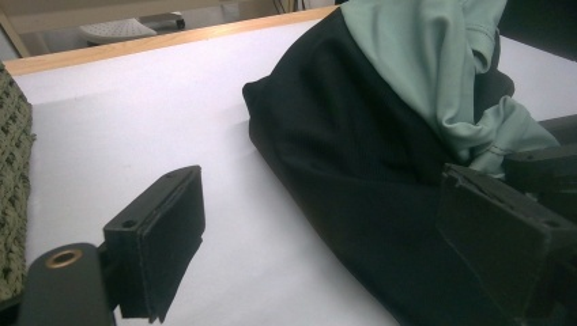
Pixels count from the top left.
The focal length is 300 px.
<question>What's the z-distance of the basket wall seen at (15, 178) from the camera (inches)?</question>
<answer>It's about 7.2 inches away.</answer>
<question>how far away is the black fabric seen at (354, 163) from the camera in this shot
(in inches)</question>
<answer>Approximately 7.4 inches.</answer>
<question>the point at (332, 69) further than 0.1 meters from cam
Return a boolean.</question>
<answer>True</answer>
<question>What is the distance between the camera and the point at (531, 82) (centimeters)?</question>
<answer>I'd estimate 33.7 centimeters.</answer>
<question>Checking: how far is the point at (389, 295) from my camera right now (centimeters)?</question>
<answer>I'd estimate 15.0 centimeters.</answer>
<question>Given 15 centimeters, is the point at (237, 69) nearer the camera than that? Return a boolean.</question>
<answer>False</answer>
